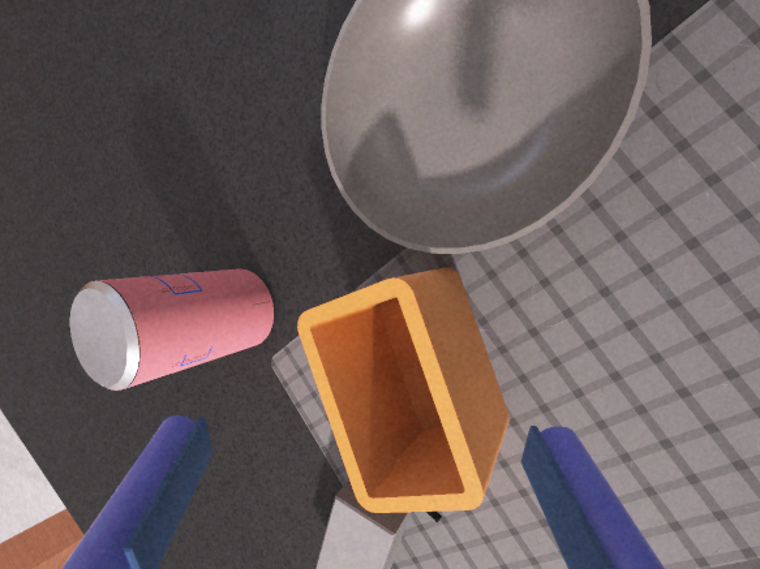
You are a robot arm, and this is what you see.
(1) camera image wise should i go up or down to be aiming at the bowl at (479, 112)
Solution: up
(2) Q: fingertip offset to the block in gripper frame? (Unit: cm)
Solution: left: 0.3, down: 17.4, forward: 7.2
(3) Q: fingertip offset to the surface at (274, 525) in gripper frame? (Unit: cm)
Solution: left: 8.2, down: 24.6, forward: 14.0
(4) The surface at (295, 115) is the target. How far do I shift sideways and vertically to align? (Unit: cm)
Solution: left: 5.4, up: 9.3
